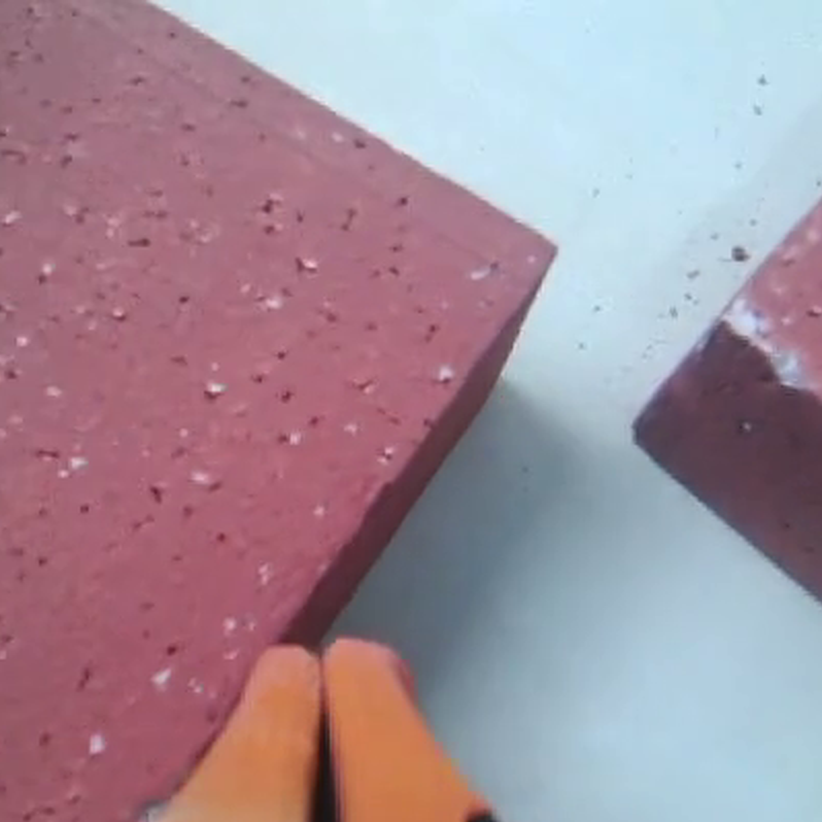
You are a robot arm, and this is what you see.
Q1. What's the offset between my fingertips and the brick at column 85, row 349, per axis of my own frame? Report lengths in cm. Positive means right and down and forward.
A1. -3.4, -3.6, +3.6

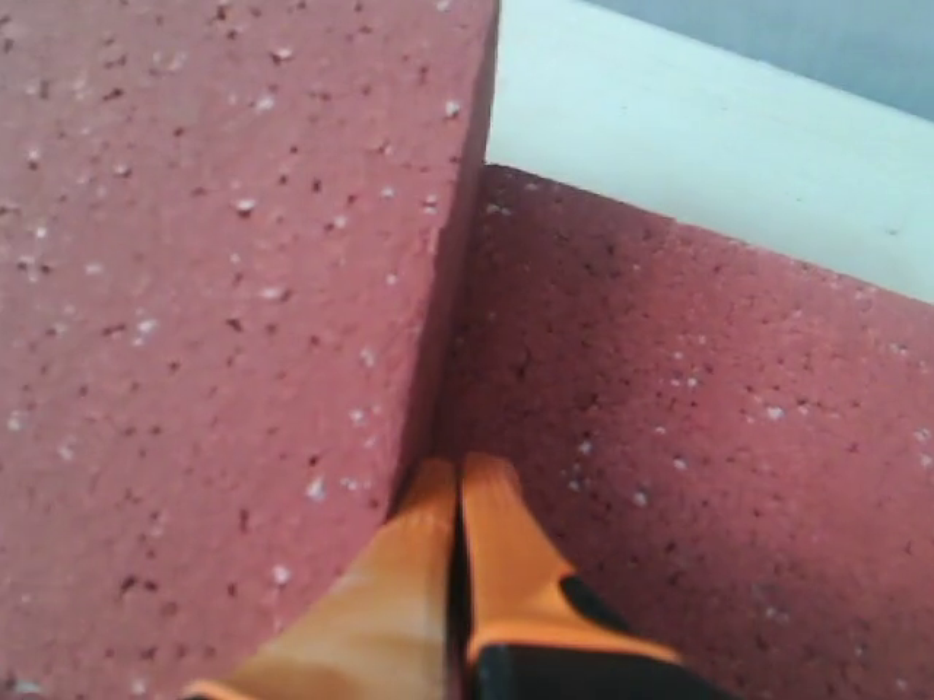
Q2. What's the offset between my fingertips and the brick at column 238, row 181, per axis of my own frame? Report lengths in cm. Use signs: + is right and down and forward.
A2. -3.4, -5.3, +1.0

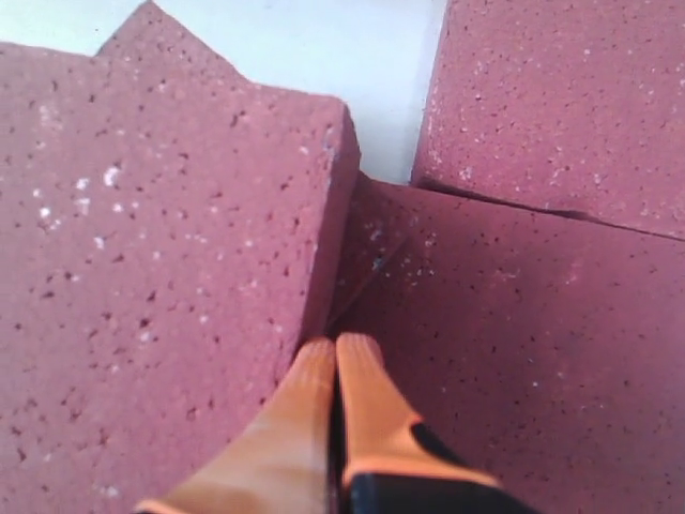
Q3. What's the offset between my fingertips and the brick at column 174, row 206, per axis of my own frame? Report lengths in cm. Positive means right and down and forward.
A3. -3.9, -3.4, +2.0

